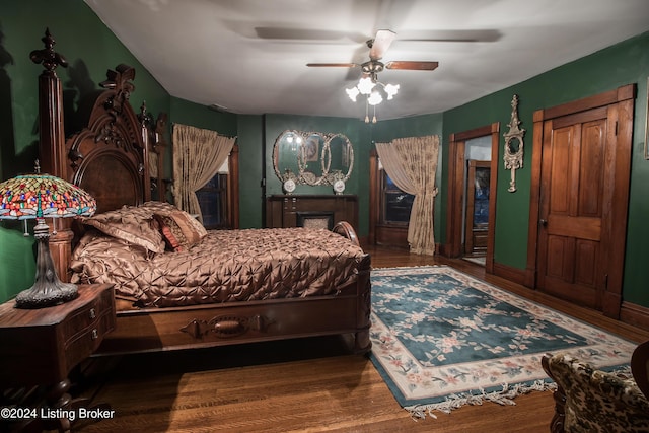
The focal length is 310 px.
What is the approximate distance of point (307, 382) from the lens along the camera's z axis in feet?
6.61

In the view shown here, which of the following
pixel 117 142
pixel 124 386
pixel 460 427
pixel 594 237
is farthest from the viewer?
pixel 594 237

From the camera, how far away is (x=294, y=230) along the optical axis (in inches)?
140

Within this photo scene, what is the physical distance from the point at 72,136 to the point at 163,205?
1.10m

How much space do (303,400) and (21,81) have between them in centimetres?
252

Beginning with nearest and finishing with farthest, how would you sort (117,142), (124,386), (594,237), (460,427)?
(460,427), (124,386), (117,142), (594,237)

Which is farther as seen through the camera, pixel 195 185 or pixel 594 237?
pixel 195 185

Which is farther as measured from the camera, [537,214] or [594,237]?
[537,214]

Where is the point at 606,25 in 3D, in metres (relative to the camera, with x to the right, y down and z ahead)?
(2.46, -1.66, 2.67)

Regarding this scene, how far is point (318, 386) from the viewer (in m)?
1.97

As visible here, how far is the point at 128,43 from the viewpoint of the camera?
3.04 m

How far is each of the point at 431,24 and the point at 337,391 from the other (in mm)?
2987

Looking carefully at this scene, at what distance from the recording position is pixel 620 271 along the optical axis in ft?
9.84

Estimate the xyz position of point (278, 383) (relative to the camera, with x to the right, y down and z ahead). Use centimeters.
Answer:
(-30, 110, 201)

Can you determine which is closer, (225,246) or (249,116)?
(225,246)

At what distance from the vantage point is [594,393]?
0.89 metres

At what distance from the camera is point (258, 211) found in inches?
240

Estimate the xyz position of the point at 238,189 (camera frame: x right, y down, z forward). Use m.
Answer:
(-1.67, -0.53, 5.94)

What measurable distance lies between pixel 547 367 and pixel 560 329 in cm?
229

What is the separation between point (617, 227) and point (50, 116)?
15.5 feet

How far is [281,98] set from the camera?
16.0 feet

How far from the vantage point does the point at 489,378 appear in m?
2.05

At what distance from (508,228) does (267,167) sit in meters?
4.21
